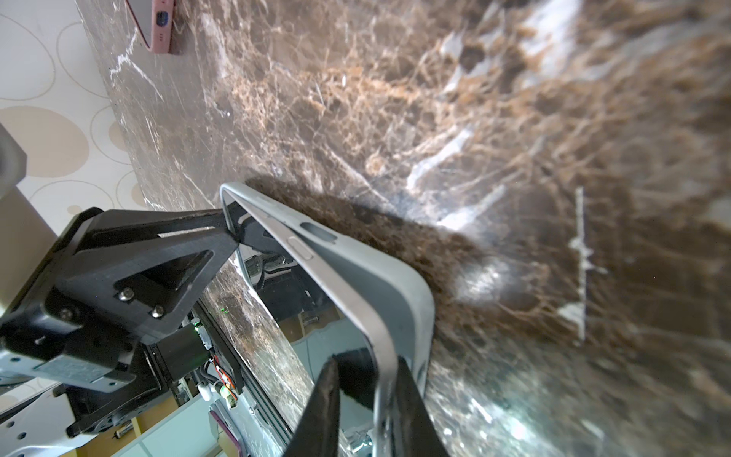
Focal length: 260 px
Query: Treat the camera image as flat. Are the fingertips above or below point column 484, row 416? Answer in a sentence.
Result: In the camera image, the fingertips are above point column 484, row 416.
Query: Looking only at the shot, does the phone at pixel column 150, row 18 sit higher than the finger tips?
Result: Yes.
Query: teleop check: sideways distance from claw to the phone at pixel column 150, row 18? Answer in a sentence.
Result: Lining my fingers up with the phone at pixel column 150, row 18 takes a sideways move of 12.8 centimetres left.
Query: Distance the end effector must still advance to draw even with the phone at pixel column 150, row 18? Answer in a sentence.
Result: Projected onto the approach axis, the distance from the fingertips to the phone at pixel column 150, row 18 comes to 13.1 centimetres.
